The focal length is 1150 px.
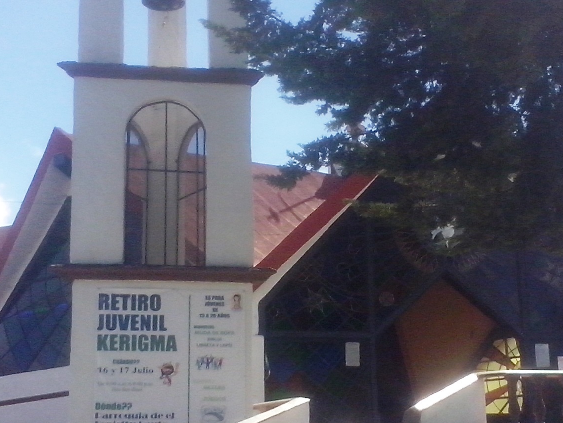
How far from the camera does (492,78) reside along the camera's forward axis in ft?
31.4

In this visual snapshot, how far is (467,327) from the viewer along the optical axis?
1922 centimetres

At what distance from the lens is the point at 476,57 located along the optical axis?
9.13 meters

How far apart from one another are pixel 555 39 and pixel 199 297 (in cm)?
584

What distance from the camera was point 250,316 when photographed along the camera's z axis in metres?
13.8

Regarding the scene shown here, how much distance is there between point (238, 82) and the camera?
14.6 m

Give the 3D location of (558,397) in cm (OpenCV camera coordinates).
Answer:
(354, 237, 1458)

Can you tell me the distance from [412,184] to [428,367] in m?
9.24

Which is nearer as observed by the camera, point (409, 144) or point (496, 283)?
point (409, 144)

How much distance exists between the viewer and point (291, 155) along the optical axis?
404 inches

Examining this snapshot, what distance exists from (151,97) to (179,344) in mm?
3115

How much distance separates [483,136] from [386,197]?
762cm

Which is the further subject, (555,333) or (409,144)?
(555,333)

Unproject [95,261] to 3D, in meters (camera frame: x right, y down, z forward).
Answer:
(-2.17, 0.59, 13.55)

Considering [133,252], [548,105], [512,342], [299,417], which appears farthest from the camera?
[512,342]

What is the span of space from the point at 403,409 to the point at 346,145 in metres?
8.03

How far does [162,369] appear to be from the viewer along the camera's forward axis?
44.0 ft

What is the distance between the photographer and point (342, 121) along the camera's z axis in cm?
1007

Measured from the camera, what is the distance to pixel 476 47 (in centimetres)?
907

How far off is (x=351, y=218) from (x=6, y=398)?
597 centimetres

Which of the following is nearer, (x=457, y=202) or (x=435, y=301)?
(x=457, y=202)

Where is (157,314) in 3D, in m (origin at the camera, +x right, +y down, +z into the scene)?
(-1.46, 1.21, 13.53)

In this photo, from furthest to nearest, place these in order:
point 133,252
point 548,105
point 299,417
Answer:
1. point 133,252
2. point 299,417
3. point 548,105
